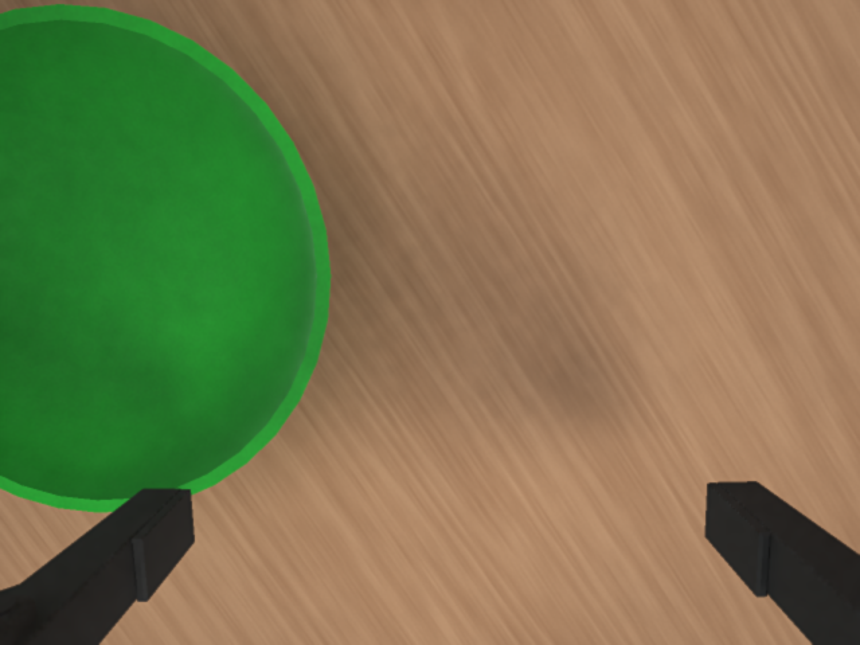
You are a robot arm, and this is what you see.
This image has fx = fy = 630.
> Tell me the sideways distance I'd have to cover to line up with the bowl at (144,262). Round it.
left 8 centimetres
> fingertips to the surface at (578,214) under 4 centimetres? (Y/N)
N
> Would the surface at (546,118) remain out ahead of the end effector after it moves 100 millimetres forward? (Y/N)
N
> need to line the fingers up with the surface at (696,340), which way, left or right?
right
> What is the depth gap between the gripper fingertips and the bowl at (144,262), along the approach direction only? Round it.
about 4 centimetres
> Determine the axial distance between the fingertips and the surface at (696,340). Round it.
about 4 centimetres
